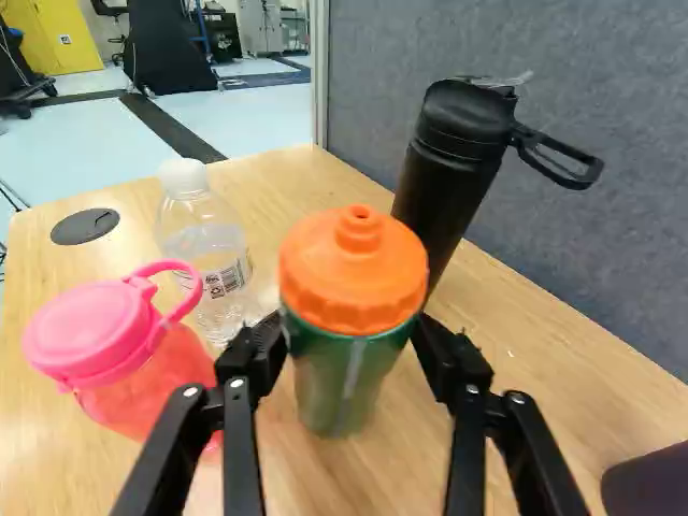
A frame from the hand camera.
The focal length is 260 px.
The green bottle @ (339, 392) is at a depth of 14.8 centimetres.
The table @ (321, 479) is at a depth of 21.2 centimetres.
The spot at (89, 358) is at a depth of 10.6 centimetres.
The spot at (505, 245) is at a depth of 43.4 centimetres.
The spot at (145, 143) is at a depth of 222.9 centimetres.
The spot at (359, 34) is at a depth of 47.1 centimetres.
